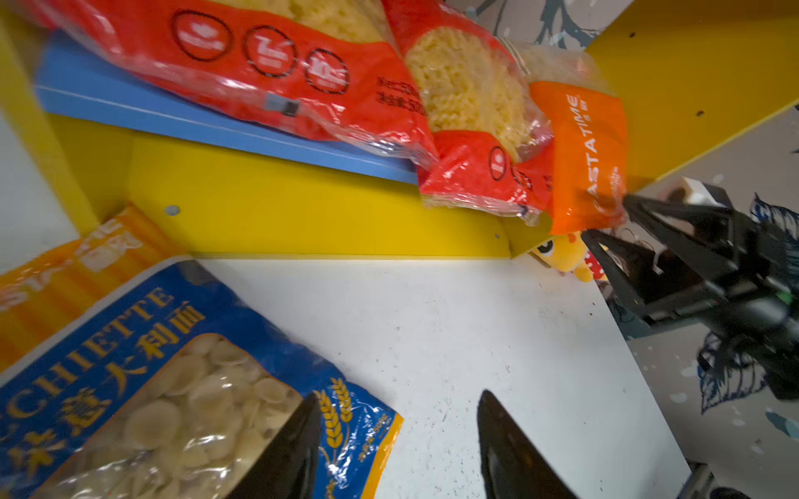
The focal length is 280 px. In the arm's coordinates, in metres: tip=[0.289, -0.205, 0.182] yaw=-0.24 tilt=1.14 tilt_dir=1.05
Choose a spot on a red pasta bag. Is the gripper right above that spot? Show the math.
Red pasta bag: at (298, 66)
Where the gripper would land: (280, 430)
Offset right in the picture ≈ -0.058 m, ignoring height (the point only appears right of the landing spot because of the viewpoint)
Offset up in the picture ≈ 0.125 m
Picture right, in the arm's axes = (cos(yaw), sin(yaw)) = (cos(-0.24), sin(-0.24)) = (0.971, -0.238)
Picture up, in the arm's axes = (-sin(yaw), cos(yaw)) = (0.238, 0.971)
Move = offset right × picture right + offset up × picture up = -0.058 × (0.971, -0.238) + 0.125 × (0.238, 0.971) = (-0.027, 0.135) m
Goal = tip + move = (0.289, -0.205) + (-0.027, 0.135) = (0.262, -0.070) m
Distance to move = √((-0.027)² + 0.135²) = 0.138 m
Lined up (within 0.02 m)? 0.138 ≥ 0.02, so no
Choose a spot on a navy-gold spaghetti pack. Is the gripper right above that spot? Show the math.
Navy-gold spaghetti pack: at (156, 383)
Where the gripper would land: (280, 430)
Offset right in the picture ≈ -0.080 m
Offset up in the picture ≈ 0.017 m
Picture right, in the arm's axes = (cos(yaw), sin(yaw)) = (cos(-0.24), sin(-0.24)) = (0.971, -0.238)
Picture up, in the arm's axes = (-sin(yaw), cos(yaw)) = (0.238, 0.971)
Move = offset right × picture right + offset up × picture up = -0.080 × (0.971, -0.238) + 0.017 × (0.238, 0.971) = (-0.074, 0.036) m
Goal = tip + move = (0.289, -0.205) + (-0.074, 0.036) = (0.215, -0.169) m
Distance to move = √((-0.074)² + 0.036²) = 0.082 m
Lined up (within 0.02 m)? 0.082 ≥ 0.02, so no
